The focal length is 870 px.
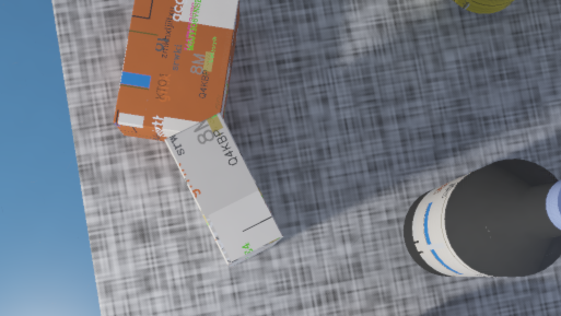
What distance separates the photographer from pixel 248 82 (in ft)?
2.45

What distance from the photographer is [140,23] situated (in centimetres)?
68.2

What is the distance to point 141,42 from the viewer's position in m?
0.68

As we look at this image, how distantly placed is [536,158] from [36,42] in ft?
2.87

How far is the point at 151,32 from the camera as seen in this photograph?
682 mm

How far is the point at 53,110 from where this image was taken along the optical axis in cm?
134.9

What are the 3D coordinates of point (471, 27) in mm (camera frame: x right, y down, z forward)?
(168, -114, 762)

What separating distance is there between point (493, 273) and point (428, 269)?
0.16 m

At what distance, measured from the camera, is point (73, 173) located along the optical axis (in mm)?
1338

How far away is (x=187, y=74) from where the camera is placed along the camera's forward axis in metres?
0.68

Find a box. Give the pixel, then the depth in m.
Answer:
(224, 189), 0.549 m

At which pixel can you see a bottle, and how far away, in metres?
(503, 220), 0.512 metres

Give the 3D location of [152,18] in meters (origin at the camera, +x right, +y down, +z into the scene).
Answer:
(-0.099, -0.108, 0.683)

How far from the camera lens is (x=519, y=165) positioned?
0.54 m
